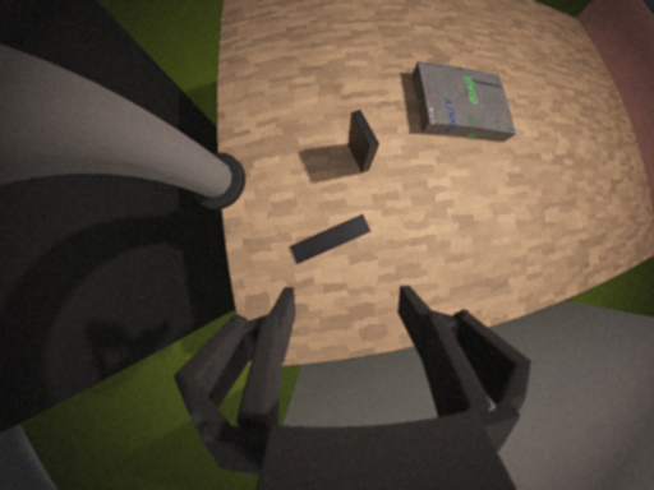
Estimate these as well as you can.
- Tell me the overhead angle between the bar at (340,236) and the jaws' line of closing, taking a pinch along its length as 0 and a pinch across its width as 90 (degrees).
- 23 deg
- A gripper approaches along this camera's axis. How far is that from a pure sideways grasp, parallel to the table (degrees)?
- 87 deg
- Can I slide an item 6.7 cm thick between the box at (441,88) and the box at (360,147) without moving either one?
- yes
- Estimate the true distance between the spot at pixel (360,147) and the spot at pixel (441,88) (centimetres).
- 18.8 cm
